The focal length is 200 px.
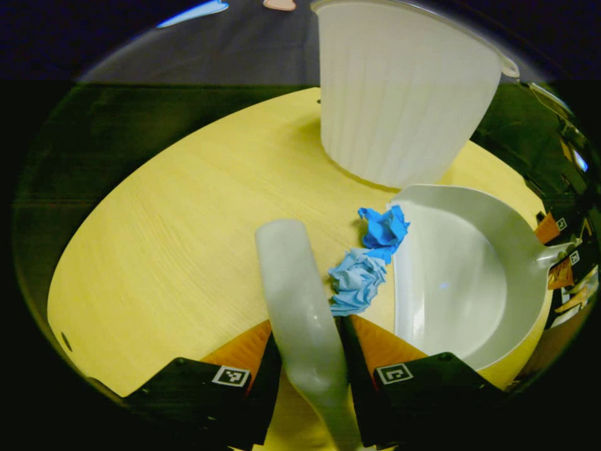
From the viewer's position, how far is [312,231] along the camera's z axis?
186 mm

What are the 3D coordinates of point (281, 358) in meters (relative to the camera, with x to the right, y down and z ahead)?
(-0.012, 0.085, 0.088)

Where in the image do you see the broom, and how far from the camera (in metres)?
(298, 300), 0.105 metres

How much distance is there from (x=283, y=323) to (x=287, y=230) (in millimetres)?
69

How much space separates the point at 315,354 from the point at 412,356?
0.167ft

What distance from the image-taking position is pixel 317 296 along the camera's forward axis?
10.8 cm

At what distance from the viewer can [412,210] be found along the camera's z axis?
0.639 ft

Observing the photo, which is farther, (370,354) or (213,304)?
(213,304)

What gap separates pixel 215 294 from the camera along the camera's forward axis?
0.151m

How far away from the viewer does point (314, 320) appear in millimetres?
98

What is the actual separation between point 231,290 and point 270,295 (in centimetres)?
6.2

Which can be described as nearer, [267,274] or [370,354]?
[370,354]

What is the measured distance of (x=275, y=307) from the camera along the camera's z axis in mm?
106

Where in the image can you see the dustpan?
(461, 275)

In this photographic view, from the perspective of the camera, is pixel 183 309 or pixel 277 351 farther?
pixel 183 309

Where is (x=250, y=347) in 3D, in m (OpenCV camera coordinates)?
(-0.028, 0.074, 0.086)

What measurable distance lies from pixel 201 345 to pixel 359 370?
0.440 feet

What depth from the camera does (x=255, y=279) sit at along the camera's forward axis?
16.0 cm

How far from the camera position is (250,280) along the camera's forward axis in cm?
15.9
